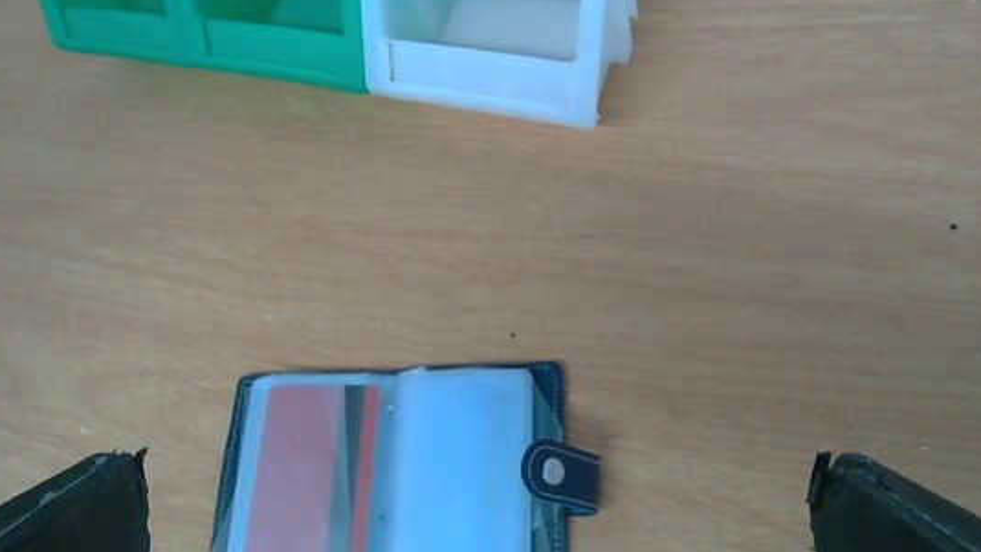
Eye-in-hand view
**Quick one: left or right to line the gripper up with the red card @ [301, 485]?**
Left.

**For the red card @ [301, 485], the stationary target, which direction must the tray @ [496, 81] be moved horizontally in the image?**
Left.

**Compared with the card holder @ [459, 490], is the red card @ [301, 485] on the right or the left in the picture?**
Left.

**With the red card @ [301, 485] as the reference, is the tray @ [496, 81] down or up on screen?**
Up.

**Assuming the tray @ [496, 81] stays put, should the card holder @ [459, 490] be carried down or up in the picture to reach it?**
Up.

